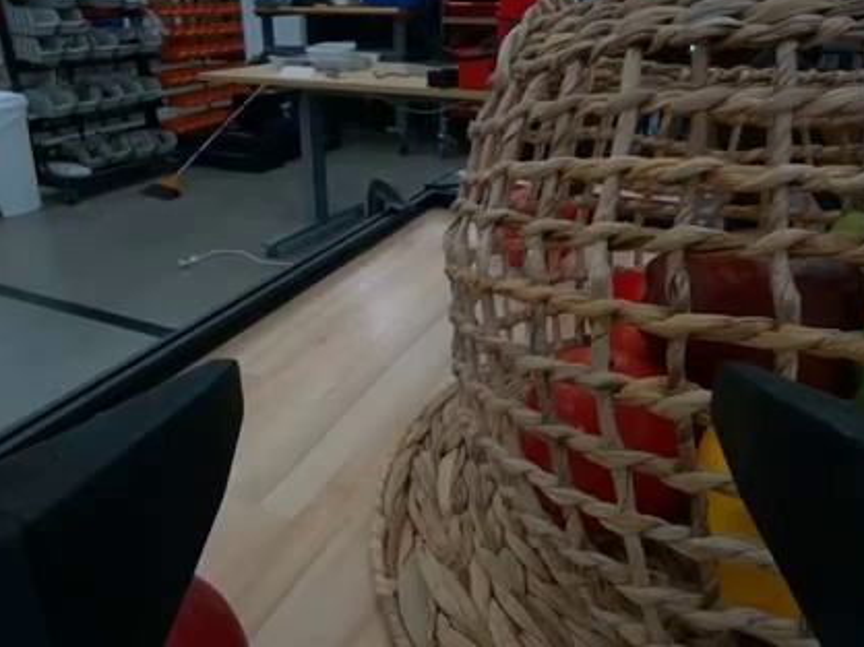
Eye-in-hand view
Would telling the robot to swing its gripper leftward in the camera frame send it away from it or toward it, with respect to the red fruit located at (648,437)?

Away from it

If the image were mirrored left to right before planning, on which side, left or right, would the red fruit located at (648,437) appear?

Left

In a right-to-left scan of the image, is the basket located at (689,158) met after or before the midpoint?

Before

